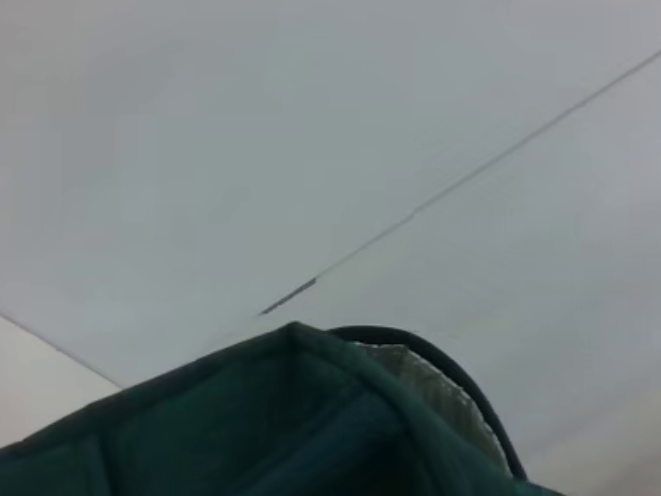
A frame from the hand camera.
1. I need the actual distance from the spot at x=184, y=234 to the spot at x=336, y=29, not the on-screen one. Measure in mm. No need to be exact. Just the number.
147
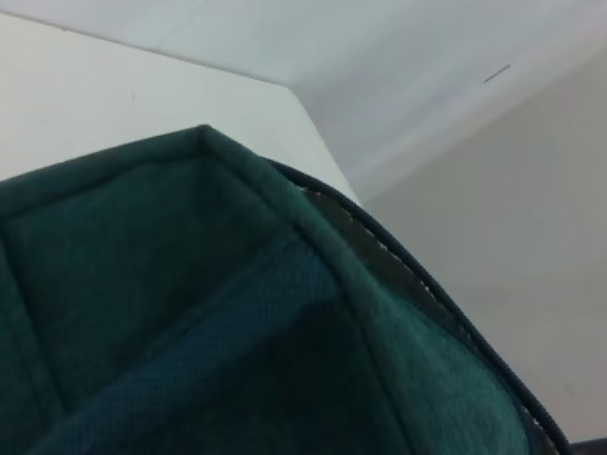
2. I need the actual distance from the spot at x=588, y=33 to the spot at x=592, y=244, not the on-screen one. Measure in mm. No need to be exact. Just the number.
440
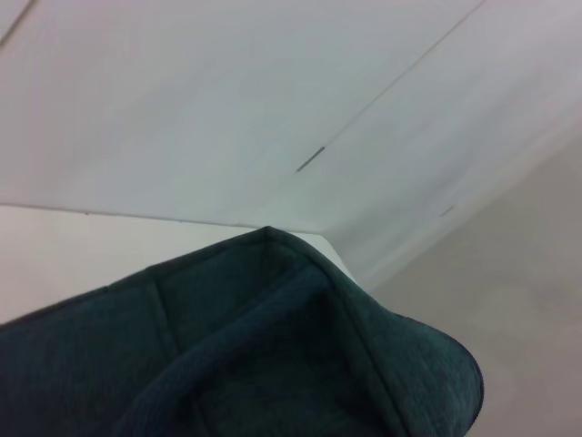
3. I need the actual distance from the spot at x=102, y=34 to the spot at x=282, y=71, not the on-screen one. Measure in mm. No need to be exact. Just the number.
167
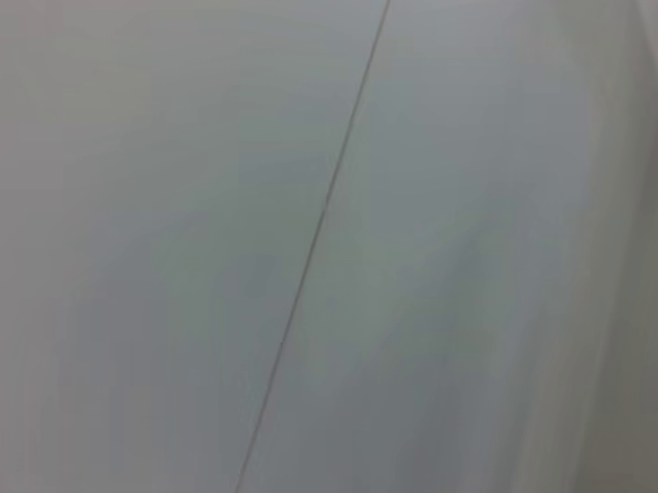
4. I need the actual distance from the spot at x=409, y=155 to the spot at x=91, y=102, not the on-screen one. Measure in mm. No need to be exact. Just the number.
435
